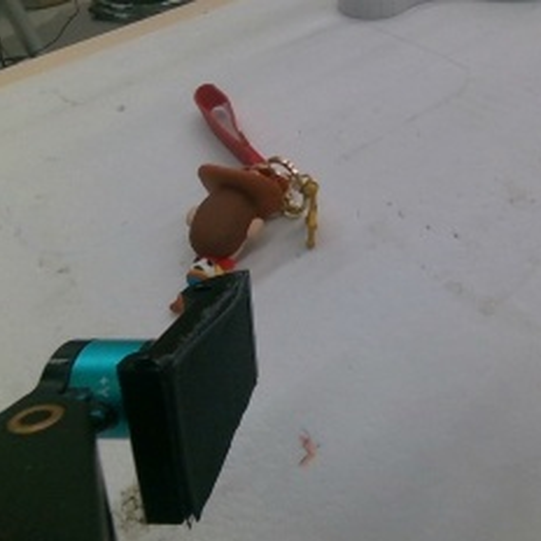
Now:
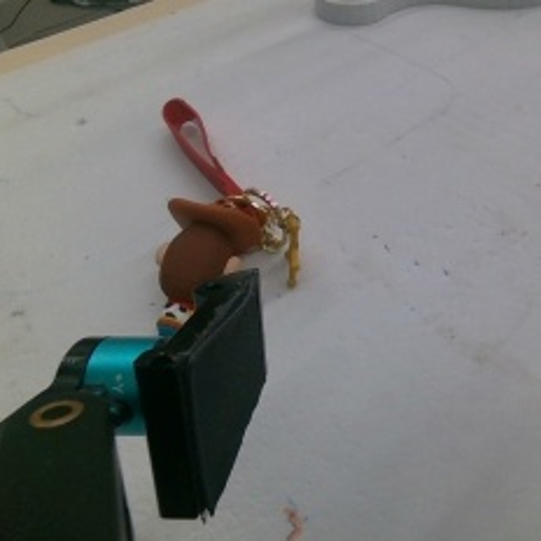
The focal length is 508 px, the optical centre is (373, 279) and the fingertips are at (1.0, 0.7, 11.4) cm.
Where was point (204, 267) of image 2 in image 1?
[229, 226]
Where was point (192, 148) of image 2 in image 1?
[221, 127]
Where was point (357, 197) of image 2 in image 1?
[374, 169]
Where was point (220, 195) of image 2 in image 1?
[246, 165]
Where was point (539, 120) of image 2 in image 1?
out of view
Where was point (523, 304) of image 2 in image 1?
[528, 263]
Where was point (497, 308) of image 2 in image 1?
[504, 267]
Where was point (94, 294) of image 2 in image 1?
[130, 254]
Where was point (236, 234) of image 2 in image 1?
[260, 197]
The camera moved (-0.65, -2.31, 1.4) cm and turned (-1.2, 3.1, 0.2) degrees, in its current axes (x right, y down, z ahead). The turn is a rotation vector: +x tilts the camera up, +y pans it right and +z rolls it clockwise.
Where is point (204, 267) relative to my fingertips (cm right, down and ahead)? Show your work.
Match in image 1: (229, 226)
Lens distortion: small
Corrected for the turn = (229, 226) rotated by (1.2, -3.1, -0.2) degrees = (198, 215)
Parallax in y = 215 − 267 = -52 px
Pixels from centre = 215 − 279 = -64 px
Depth = (focal length × move down − pixels from centre × move ahead) / parallax = (508 × (-2.31) − (-64) × 1.4) / (-52) = (-1173.48 − (-89.6)) / (-52) = -1083.88 / (-52) = 20.8 cm
Right of the camera = (x − centre x) × depth / focal length = (204 − 373) × 20.8 / 508 = -6.9 cm
Down from the camera = (y − centre y) × depth / focal length = (267 − 279) × 20.8 / 508 = -0.5 cm
Offset = (right, down, depth) − fingertips = (-6.9, -0.5, 20.8) − (1.0, 0.7, 11.4) = (-7.9, -1.2, 9.4) cm
Would closing now pinch that exact spot? no
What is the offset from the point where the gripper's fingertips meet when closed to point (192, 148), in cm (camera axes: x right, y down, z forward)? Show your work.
Match in image 1: (221, 127)
Lens distortion: small
Corrected for the turn = (221, 127) rotated by (1.2, -3.1, -0.2) degrees = (189, 113)
Parallax in y = 113 − 148 = -35 px
Pixels from centre = 113 − 279 = -166 px
Depth = (focal length × move down − pixels from centre × move ahead) / parallax = (508 × (-2.31) − (-166) × 1.4) / (-35) = (-1173.48 − (-232.4)) / (-35) = -941.08 / (-35) = 26.9 cm
Right of the camera = (x − centre x) × depth / focal length = (192 − 373) × 26.9 / 508 = -9.6 cm
Down from the camera = (y − centre y) × depth / focal length = (148 − 279) × 26.9 / 508 = -6.9 cm
Offset = (right, down, depth) − fingertips = (-9.6, -6.9, 26.9) − (1.0, 0.7, 11.4) = (-10.6, -7.6, 15.5) cm
Would closing now pinch that exact spot? no
